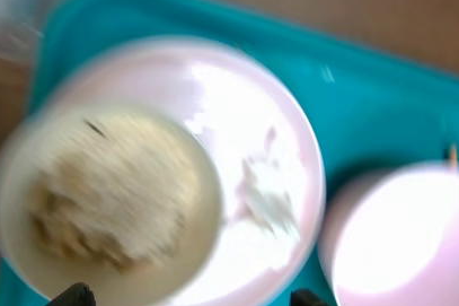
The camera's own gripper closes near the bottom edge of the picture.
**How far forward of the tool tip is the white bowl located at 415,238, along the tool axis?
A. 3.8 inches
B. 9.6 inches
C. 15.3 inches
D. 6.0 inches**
D

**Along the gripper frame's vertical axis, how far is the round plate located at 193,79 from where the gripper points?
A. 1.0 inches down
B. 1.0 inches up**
B

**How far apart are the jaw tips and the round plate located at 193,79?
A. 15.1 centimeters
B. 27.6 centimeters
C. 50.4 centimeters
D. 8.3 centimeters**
A

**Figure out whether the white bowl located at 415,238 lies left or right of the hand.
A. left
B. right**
B

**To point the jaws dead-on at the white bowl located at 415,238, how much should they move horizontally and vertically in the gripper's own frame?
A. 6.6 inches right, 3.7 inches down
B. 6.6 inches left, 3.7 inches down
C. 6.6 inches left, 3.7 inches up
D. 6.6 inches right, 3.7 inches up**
A

